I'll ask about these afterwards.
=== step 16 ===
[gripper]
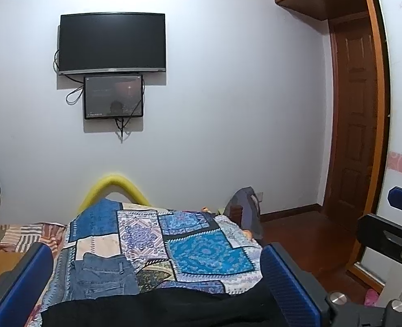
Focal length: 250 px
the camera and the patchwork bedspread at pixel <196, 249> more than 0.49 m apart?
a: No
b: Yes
b: Yes
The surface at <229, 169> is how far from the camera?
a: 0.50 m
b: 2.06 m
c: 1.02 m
b: 2.06 m
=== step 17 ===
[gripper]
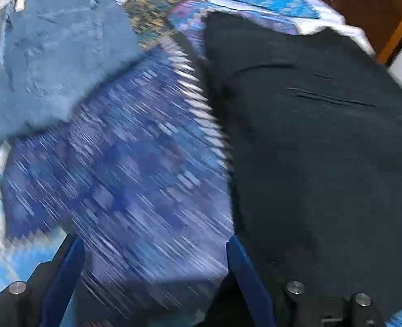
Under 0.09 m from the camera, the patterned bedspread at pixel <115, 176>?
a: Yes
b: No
b: No
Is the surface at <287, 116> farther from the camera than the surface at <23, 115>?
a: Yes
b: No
b: No
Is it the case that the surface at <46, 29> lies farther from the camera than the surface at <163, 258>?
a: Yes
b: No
a: Yes
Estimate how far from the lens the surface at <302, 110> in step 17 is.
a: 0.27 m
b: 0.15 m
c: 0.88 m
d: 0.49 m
b: 0.15 m
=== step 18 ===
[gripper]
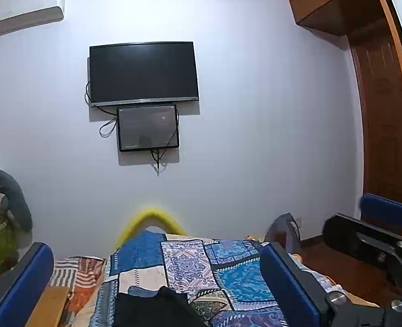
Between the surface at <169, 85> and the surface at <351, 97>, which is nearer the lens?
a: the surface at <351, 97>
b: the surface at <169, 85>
b: the surface at <169, 85>
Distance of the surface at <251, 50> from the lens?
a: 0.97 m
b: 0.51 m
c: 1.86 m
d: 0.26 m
c: 1.86 m
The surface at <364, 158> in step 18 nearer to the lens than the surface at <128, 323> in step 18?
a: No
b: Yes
a: No
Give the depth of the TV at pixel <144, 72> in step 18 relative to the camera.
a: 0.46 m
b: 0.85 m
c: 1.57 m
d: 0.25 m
c: 1.57 m
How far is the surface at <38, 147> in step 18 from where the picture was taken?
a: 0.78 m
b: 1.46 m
b: 1.46 m
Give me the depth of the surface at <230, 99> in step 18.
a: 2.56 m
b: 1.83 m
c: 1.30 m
b: 1.83 m
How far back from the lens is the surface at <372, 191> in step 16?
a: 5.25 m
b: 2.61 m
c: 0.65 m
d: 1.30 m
d: 1.30 m
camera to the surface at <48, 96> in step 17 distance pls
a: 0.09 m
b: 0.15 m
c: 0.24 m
c: 0.24 m
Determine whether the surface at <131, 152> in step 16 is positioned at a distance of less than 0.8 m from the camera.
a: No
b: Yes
a: No
